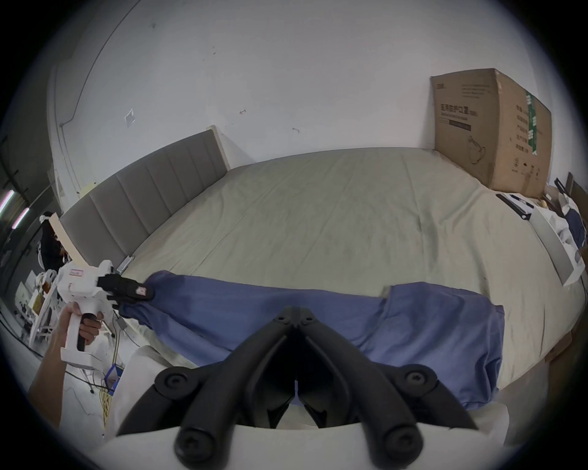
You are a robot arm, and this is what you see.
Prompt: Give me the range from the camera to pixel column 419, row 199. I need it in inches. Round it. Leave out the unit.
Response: 16

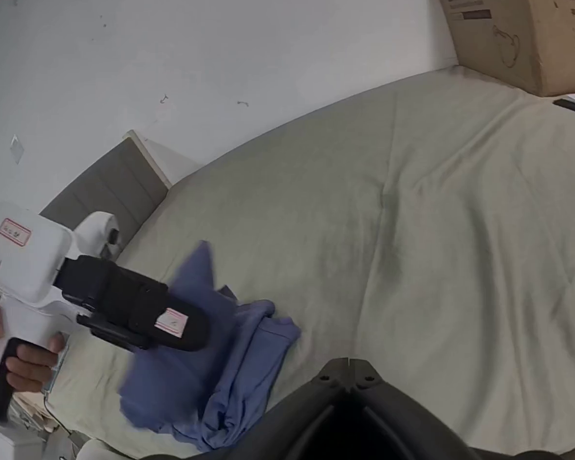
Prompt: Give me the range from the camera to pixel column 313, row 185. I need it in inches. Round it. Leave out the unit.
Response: 21

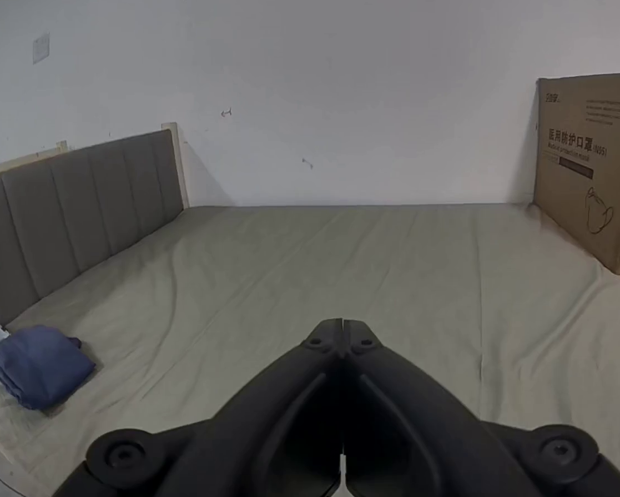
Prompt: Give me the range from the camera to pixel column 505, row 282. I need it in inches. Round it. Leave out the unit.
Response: 24

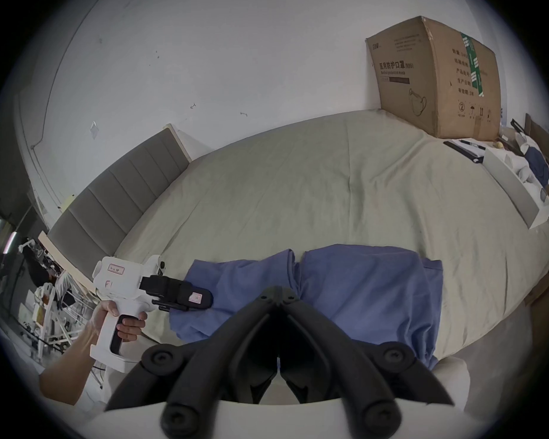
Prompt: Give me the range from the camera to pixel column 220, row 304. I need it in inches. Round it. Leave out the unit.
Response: 9

